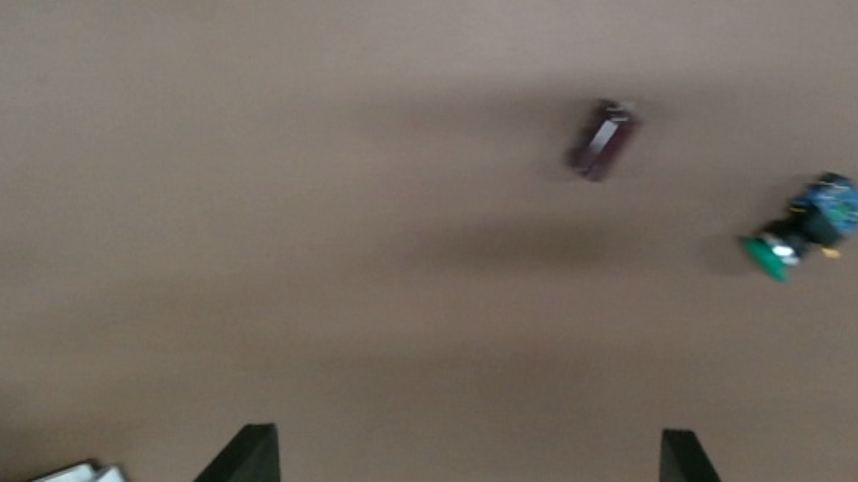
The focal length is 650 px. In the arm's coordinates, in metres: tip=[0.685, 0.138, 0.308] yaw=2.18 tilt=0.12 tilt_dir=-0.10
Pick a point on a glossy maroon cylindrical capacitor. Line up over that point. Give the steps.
Glossy maroon cylindrical capacitor: pixel (612, 123)
Going straight down, the gripper lands at: (531, 200)
Gap right in the picture ≈ 0.054 m
Gap up in the picture ≈ 0.056 m
Picture right, in the arm's axes = (cos(yaw), sin(yaw)) = (cos(2.18), sin(2.18)) = (-0.572, 0.820)
Picture up, in the arm's axes = (-sin(yaw), cos(yaw)) = (-0.820, -0.572)
Move = gap right × picture right + gap up × picture up = 0.054 × (-0.572, 0.820) + 0.056 × (-0.820, -0.572) = (-0.077, 0.012) m
Target = tip + move = (0.685, 0.138) + (-0.077, 0.012) = (0.608, 0.150) m
Length of the move = √((-0.077)² + 0.012²) = 0.078 m
Lined up already (within 0.02 m)? 0.078 ≥ 0.02, so no
